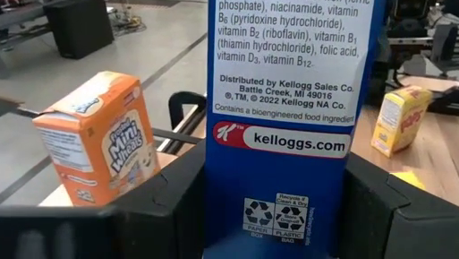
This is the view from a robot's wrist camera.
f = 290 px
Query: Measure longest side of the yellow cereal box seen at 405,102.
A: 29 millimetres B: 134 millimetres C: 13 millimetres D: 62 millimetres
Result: B
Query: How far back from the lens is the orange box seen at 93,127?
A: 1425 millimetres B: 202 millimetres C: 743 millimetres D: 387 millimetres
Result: B
